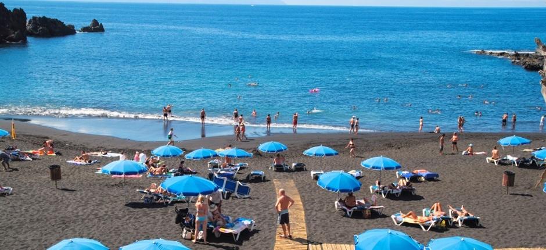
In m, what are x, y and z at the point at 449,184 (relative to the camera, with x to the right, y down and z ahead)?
(6.87, 2.30, 21.17)

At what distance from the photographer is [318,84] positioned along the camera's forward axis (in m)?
57.4

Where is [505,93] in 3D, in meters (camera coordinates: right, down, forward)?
(22.78, -3.10, 53.22)

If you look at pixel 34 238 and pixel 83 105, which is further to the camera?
pixel 83 105

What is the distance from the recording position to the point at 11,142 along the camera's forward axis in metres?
28.9

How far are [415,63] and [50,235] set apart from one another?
6826cm

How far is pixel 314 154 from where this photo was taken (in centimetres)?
2244

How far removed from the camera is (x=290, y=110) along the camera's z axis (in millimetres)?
43688

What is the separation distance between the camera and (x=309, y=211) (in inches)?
672

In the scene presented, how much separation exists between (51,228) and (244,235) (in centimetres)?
528

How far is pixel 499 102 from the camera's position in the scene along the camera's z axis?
48312 mm

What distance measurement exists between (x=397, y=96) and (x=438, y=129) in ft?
60.3

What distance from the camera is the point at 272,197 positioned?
18.8 metres

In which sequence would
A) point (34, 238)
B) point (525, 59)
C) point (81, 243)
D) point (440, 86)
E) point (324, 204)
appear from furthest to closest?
1. point (525, 59)
2. point (440, 86)
3. point (324, 204)
4. point (34, 238)
5. point (81, 243)

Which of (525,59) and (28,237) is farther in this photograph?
(525,59)

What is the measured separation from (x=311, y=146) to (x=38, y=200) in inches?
617

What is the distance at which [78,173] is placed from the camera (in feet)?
71.9

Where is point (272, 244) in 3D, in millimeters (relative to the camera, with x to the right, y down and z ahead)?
(-23, 3103, 14125)

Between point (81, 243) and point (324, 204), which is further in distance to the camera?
point (324, 204)

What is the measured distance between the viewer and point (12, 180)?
1989 centimetres

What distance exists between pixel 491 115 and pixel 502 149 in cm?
1601

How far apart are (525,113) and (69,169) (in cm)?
3568

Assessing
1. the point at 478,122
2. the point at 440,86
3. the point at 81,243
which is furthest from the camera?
the point at 440,86
